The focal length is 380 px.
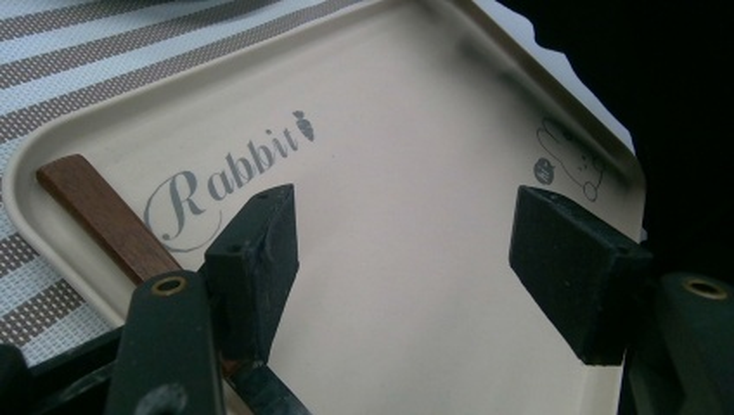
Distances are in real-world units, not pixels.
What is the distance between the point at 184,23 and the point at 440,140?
0.167 metres

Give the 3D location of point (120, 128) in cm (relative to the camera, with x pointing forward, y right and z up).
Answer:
(15.7, -10.4, 3.3)

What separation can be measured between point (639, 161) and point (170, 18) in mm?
381

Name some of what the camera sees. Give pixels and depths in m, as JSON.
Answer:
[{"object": "beige tray", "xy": [416, 104], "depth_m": 0.259}]

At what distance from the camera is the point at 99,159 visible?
0.148m

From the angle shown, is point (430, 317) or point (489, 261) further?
point (489, 261)

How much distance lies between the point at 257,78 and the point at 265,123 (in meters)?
0.031

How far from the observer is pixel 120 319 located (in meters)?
0.121

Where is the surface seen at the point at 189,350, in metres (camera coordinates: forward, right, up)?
(0.054, -0.026, -0.021)

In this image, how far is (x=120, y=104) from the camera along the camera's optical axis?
15.5 centimetres

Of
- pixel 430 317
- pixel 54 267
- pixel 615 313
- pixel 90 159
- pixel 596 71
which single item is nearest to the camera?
pixel 615 313

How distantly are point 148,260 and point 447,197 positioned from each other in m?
0.161

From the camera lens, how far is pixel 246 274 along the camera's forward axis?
0.070 m

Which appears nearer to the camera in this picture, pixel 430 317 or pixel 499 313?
pixel 430 317

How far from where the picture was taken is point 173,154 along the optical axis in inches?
6.45

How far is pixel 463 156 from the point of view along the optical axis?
254 millimetres

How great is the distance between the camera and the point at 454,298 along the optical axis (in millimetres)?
195

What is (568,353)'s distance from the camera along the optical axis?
0.211 m
